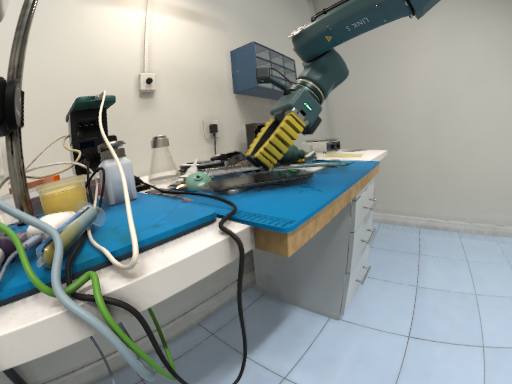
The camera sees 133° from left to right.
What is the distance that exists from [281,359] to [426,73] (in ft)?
7.365

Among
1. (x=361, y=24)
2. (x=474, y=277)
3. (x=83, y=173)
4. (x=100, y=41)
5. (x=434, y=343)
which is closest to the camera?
(x=361, y=24)

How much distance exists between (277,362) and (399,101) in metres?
2.062

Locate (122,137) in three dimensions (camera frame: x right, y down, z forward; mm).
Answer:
(-460, -188, 649)

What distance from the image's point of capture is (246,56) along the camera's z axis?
92.3 centimetres

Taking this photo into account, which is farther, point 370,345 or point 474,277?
point 474,277

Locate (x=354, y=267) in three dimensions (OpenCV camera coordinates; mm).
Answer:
(423, 324, 847)

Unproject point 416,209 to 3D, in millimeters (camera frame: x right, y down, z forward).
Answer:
(1470, 160, 1649)

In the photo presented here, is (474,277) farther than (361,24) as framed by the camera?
Yes

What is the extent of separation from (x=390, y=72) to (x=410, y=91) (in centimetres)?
24.7

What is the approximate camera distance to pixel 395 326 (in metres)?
0.742

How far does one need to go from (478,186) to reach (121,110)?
2456 mm

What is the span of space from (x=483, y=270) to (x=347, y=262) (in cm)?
116.9

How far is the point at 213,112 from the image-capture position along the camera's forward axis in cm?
94.9

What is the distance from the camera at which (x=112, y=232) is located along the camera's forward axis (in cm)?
16.9

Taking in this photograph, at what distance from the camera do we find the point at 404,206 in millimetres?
1724

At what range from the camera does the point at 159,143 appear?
482mm

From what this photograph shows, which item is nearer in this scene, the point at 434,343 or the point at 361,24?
the point at 361,24

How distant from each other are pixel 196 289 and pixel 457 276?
5.056ft

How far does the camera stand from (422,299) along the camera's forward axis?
33.24 inches

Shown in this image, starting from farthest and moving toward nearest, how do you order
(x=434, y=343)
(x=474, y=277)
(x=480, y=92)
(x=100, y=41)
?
(x=480, y=92) → (x=474, y=277) → (x=434, y=343) → (x=100, y=41)

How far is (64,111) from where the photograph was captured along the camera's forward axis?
0.474 m

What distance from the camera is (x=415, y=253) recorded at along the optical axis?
1.277 meters
